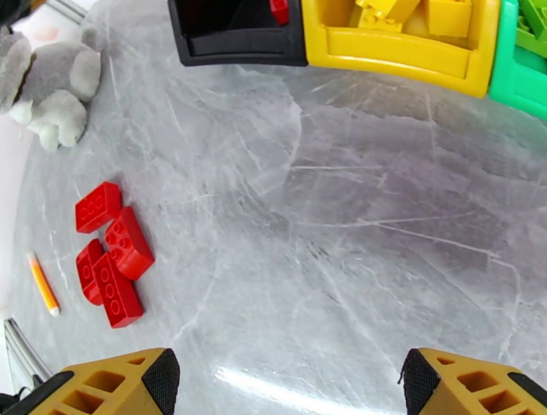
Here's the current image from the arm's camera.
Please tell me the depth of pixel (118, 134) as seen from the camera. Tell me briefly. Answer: The depth is 30.6 cm.
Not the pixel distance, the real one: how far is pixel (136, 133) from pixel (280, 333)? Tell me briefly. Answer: Close to 23.8 cm.
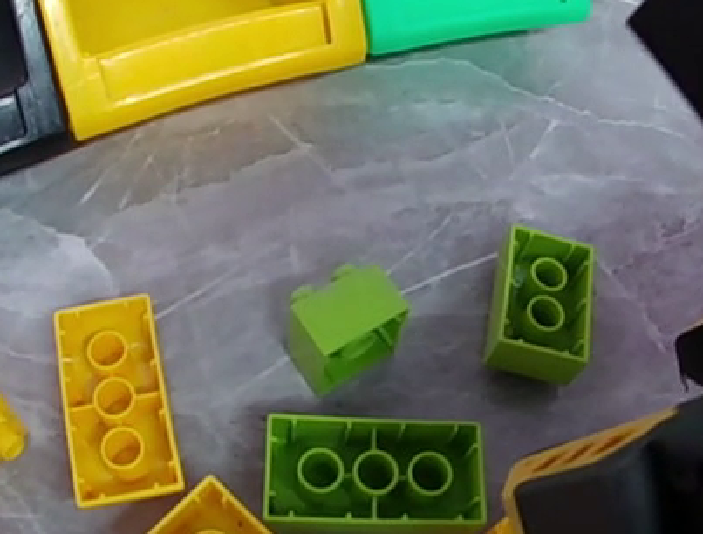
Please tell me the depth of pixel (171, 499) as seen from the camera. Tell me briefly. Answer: The depth is 21.4 cm.
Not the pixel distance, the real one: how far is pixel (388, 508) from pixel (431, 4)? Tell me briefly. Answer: Close to 20.0 cm.
